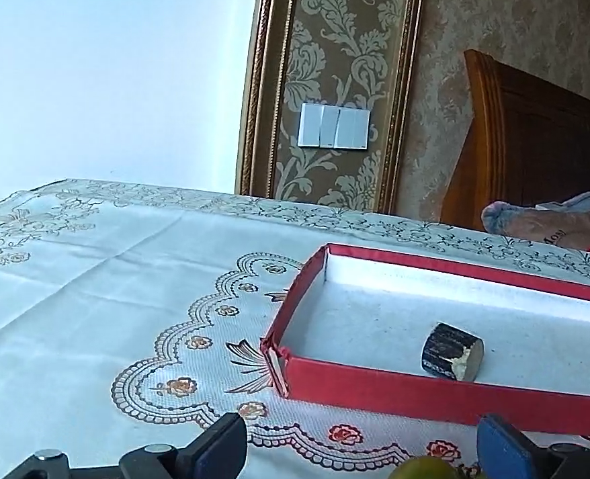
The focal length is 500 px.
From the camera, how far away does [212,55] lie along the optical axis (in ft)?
3.00

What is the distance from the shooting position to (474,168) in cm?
128.2

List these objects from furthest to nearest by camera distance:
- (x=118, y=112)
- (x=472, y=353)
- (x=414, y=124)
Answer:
(x=414, y=124)
(x=118, y=112)
(x=472, y=353)

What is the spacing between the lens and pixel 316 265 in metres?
0.41

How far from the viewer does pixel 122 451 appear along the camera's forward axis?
22.0 cm

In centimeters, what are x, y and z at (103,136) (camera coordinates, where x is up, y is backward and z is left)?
(19.9, -89.1, 36.2)

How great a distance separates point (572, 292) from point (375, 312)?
0.19 meters

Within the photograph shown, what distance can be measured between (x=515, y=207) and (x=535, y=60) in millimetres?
569

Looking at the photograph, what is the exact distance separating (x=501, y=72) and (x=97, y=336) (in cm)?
131.8

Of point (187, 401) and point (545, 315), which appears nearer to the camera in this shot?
point (187, 401)

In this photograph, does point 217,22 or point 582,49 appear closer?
point 217,22

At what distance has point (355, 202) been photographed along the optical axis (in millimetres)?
1159

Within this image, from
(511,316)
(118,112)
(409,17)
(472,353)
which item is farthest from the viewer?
(409,17)

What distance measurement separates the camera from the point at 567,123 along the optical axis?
149.5cm

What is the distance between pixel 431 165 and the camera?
1.32 m

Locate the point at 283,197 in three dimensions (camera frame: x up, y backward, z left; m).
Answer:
(0.087, -1.055, 0.024)

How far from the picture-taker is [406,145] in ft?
4.12

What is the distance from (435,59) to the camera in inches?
48.10

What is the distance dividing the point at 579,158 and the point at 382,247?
1.37 meters

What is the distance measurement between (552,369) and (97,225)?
49.0cm

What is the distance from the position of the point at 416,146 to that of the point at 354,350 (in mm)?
1026

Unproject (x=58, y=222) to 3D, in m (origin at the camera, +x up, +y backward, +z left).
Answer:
(0.027, -0.558, 0.284)

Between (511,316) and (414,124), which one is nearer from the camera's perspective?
(511,316)
